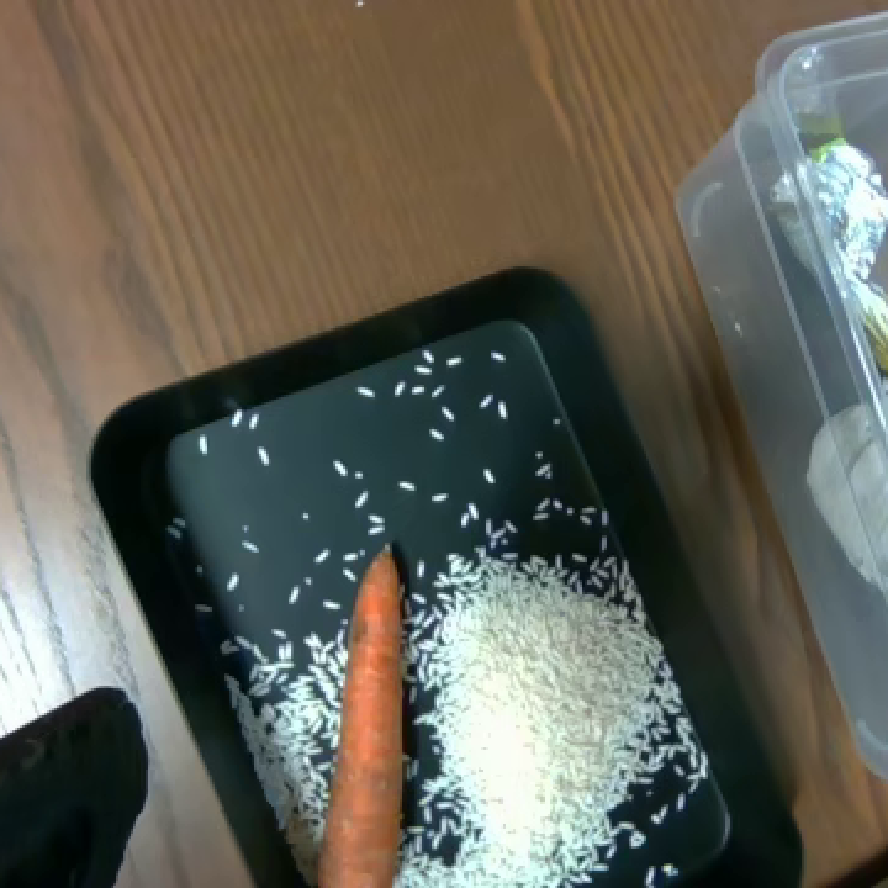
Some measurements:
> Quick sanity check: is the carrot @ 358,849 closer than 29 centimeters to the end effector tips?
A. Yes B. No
A
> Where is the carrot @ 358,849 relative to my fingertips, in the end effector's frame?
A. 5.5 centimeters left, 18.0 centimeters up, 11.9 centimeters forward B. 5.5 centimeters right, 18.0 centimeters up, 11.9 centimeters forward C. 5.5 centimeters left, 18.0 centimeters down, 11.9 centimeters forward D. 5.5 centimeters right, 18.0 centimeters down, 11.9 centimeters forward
C
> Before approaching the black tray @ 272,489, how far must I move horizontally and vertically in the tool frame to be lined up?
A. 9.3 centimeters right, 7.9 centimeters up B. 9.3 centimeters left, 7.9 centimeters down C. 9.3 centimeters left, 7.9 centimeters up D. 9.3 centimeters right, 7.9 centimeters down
B
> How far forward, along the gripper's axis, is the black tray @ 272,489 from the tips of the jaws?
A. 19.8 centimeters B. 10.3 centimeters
A
